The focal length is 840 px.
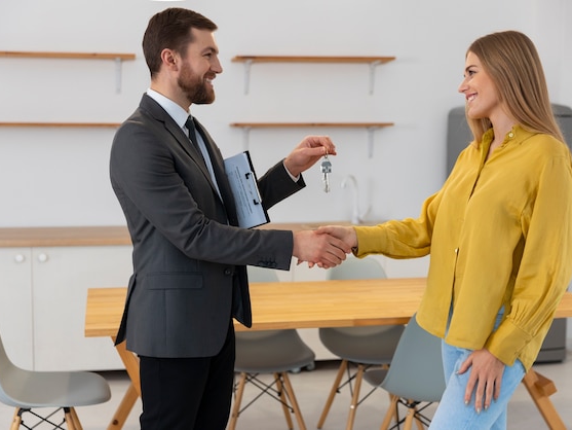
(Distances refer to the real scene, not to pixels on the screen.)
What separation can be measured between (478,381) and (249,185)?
2.91 ft

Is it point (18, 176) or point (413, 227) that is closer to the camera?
point (413, 227)

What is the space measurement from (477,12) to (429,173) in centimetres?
110

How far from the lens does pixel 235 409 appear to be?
375 cm

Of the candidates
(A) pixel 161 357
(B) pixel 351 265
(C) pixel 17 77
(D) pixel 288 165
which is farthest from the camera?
(C) pixel 17 77

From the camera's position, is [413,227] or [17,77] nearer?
[413,227]

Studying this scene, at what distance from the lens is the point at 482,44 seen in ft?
6.98

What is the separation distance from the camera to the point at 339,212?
5508mm

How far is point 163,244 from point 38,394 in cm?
119

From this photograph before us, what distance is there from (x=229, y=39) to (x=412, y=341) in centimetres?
277

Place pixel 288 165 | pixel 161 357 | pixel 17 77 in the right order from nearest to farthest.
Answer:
pixel 161 357 → pixel 288 165 → pixel 17 77

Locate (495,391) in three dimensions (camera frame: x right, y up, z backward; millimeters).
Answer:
(509, -428, -2044)

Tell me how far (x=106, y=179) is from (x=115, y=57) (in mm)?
753

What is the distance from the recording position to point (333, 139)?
214 inches

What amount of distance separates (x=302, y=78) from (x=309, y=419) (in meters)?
2.25

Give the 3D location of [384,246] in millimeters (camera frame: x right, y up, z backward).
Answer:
(288, -92, -2458)

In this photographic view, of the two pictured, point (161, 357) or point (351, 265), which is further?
point (351, 265)

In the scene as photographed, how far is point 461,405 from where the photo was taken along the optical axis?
2067 mm

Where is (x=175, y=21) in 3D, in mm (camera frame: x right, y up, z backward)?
(-316, 551, -2387)

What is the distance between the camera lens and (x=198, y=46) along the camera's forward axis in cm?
239

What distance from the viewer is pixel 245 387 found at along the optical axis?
15.3ft

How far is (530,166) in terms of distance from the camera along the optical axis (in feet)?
6.61

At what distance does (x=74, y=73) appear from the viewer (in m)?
5.08
